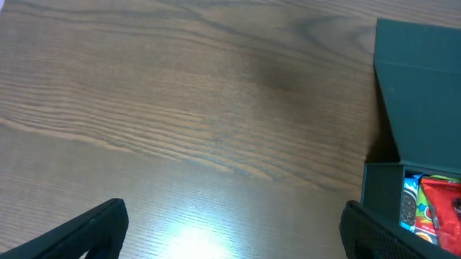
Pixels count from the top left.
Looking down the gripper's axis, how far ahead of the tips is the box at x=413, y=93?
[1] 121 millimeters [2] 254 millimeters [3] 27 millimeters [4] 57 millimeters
2

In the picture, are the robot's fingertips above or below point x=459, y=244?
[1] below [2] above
2

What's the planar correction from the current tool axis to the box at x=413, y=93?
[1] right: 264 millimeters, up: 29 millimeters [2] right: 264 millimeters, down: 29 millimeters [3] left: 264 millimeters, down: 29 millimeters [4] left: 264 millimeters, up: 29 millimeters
2

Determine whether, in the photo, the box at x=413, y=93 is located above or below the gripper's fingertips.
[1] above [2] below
1

